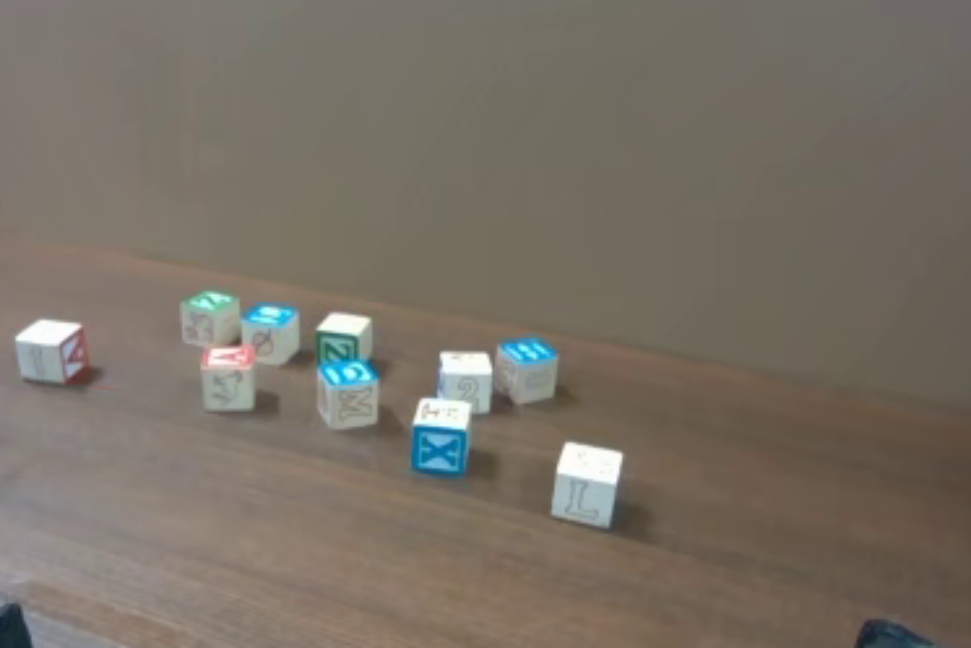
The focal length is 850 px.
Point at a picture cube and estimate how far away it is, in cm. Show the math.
Location: (589, 467)
Edges: (580, 521), (592, 449)
Apparent size = √((592 - 580)² + (521 - 449)²) = 73 px
Actual size ≈ 3.7 cm
Depth = focal length · actual size / apparent size = 850 · 3.7 / 73 = 43.1 cm
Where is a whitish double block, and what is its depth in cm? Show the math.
Location: (347, 402)
Edges: (348, 363), (348, 428)
Apparent size = 428 - 363 = 65 px
Actual size ≈ 3.8 cm
Depth = focal length · actual size / apparent size = 850 · 3.8 / 65 = 49.7 cm
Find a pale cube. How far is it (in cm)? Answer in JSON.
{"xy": [230, 363], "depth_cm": 50.7}
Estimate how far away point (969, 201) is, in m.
0.52
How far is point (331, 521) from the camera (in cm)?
42.0
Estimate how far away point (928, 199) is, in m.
0.53
